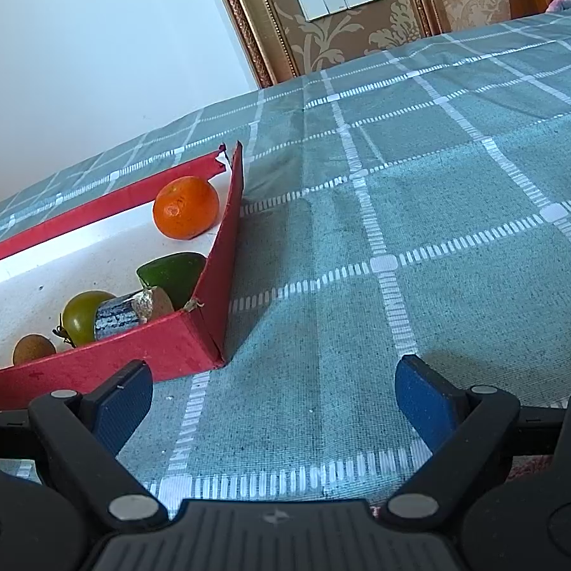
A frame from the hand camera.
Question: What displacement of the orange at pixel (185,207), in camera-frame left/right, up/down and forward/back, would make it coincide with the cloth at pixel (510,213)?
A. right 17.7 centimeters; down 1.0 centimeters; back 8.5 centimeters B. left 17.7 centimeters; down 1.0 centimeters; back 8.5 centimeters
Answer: A

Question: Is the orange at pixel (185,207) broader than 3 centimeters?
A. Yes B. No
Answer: A

